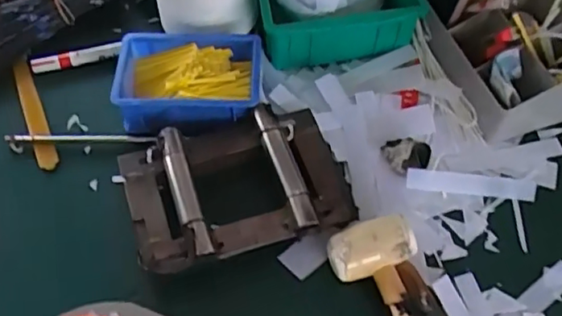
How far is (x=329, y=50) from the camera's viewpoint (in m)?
0.65

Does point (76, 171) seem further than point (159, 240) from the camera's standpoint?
Yes

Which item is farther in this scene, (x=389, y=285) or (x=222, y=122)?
(x=222, y=122)

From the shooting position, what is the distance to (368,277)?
20.26 inches

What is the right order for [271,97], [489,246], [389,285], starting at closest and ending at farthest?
[389,285], [489,246], [271,97]

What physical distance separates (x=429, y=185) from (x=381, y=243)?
101 millimetres

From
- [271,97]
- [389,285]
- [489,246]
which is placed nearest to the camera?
[389,285]

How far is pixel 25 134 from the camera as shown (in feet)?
2.00

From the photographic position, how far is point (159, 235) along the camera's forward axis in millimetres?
526

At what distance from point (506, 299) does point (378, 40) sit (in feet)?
0.98

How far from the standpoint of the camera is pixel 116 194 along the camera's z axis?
1.933ft

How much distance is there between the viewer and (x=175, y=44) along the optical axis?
0.62m

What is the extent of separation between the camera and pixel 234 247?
0.52m

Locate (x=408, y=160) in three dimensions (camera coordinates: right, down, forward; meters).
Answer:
(0.124, 0.002, 0.568)

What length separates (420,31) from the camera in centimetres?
64.9

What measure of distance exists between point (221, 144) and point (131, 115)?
0.310 ft

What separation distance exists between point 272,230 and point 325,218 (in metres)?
0.05

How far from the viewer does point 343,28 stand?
0.61m

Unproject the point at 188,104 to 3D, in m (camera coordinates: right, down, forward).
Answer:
(-0.092, -0.053, 0.578)

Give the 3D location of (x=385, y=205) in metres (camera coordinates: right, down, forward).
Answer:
(0.103, 0.047, 0.578)

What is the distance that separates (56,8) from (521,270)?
0.57 meters

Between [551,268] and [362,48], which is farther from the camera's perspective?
[362,48]

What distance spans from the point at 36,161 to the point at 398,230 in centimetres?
36.8
